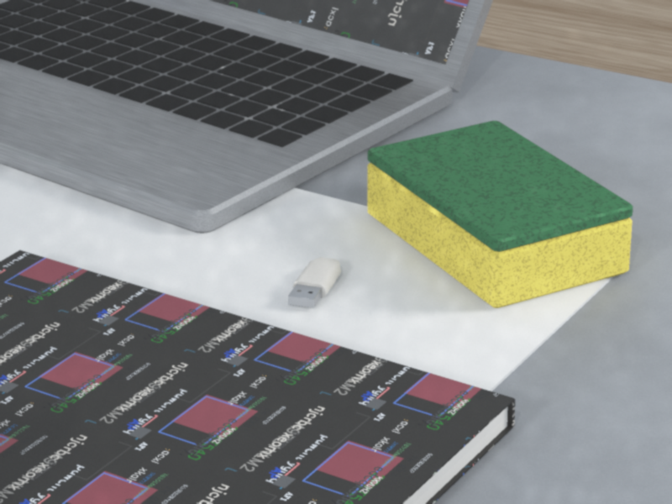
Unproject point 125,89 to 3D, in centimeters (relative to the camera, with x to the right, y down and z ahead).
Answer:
(-11.2, -8.6, 111.7)

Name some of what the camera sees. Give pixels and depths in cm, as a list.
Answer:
- laptop (218,93): 110.9 cm

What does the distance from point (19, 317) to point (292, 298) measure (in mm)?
119

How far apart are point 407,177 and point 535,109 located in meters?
0.184

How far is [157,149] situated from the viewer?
1047 millimetres

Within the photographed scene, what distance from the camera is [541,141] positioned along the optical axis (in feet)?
3.568

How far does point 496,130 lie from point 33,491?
1.116 ft

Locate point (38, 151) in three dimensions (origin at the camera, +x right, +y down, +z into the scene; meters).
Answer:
(-0.148, -0.050, 1.045)

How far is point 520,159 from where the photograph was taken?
3.215 ft

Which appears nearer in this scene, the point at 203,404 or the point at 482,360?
the point at 203,404

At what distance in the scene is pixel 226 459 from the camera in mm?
785

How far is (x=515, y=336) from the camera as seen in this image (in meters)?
0.898

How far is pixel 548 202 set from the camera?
0.938 metres

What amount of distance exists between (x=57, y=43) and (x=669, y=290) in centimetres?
40.9

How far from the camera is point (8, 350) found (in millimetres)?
860

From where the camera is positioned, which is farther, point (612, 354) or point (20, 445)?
point (612, 354)

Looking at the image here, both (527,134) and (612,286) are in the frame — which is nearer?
(612,286)

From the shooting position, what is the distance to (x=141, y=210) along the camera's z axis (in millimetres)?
1004
